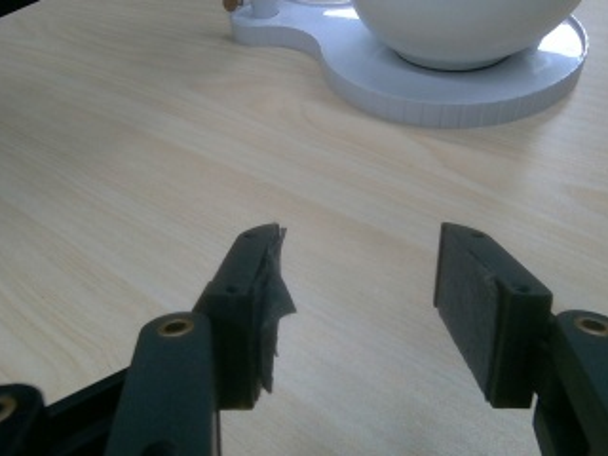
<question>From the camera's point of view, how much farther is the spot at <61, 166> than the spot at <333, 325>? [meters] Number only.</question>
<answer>0.09</answer>
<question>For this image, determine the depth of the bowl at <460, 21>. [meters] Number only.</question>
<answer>0.20</answer>
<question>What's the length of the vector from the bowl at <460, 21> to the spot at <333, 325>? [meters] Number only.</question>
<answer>0.16</answer>
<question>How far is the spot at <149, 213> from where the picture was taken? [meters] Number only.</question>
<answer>0.22</answer>
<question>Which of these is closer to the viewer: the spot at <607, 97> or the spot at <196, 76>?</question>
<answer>spot at <607, 97></answer>
